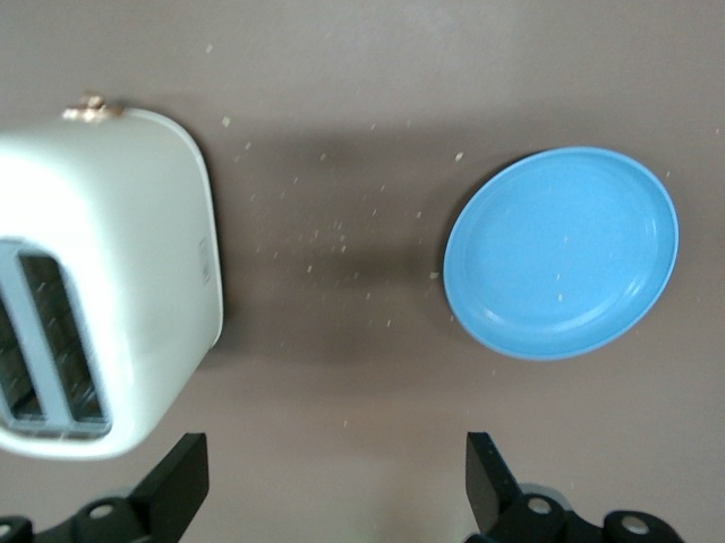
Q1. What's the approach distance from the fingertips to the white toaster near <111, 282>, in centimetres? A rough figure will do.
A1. 9 cm.

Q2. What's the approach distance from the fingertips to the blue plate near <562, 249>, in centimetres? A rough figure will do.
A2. 24 cm.

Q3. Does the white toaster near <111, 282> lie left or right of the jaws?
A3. left

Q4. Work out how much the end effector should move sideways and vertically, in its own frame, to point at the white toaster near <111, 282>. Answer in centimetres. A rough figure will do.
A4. The in-plane displacement from the gripper axis to the white toaster near <111, 282> amounts to 14 cm left and 5 cm up.

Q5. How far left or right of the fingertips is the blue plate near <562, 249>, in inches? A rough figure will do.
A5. 7 in right to line up with the blue plate near <562, 249>.

